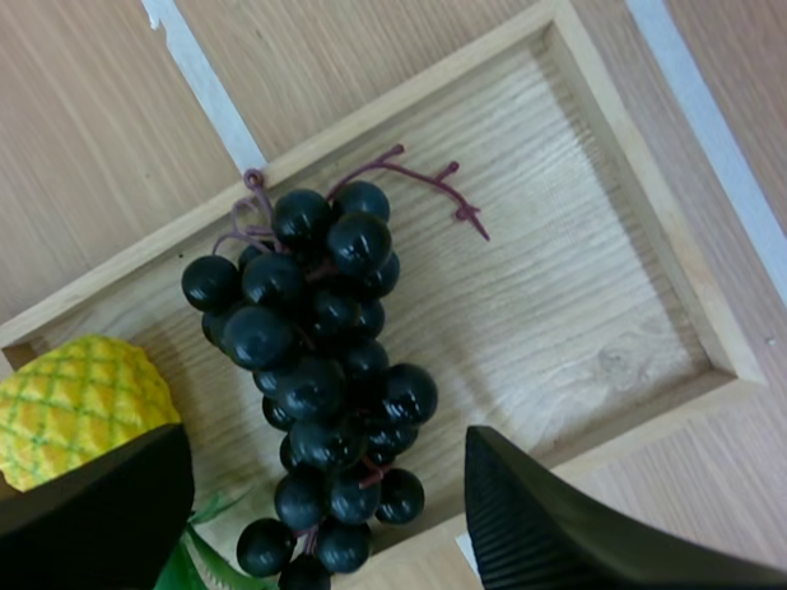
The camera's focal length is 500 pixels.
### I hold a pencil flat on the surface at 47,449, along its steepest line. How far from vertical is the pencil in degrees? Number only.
81

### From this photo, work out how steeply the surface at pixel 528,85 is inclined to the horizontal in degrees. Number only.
1

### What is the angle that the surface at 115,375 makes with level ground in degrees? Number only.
61

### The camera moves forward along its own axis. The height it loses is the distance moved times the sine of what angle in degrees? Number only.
85

